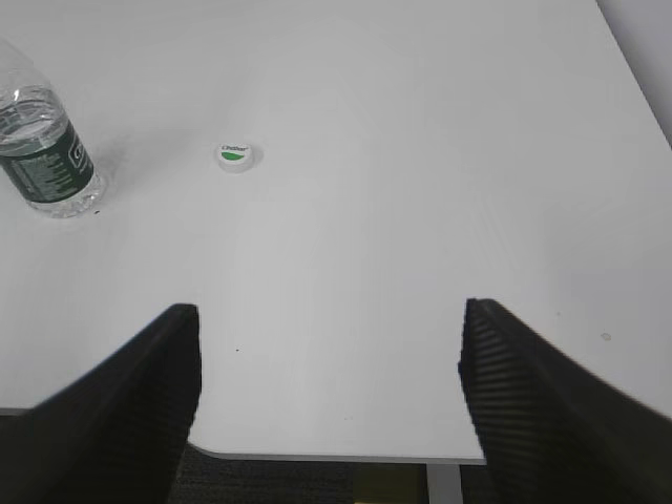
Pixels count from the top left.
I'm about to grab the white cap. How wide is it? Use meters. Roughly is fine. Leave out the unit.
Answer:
0.03
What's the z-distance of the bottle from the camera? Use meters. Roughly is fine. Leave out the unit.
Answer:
0.37
